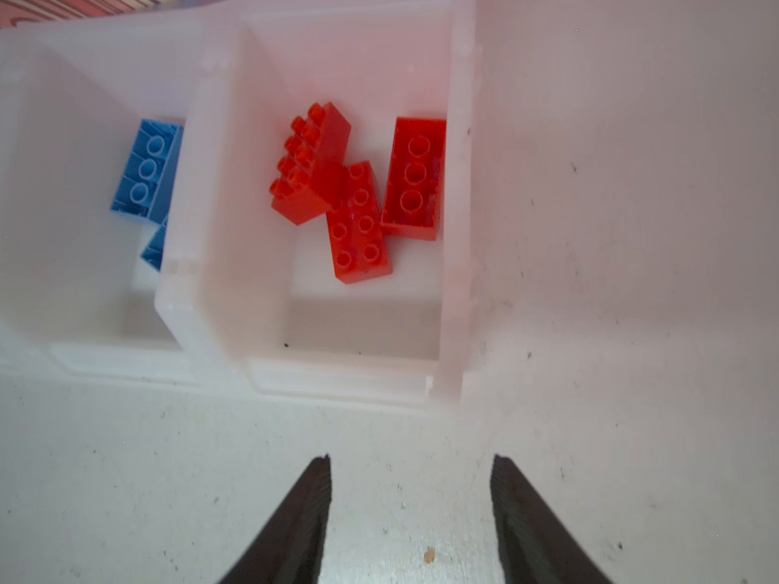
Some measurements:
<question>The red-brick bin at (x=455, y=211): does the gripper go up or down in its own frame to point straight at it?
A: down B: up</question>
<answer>B</answer>
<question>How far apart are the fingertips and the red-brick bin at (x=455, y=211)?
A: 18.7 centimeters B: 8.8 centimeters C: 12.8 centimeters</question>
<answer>B</answer>
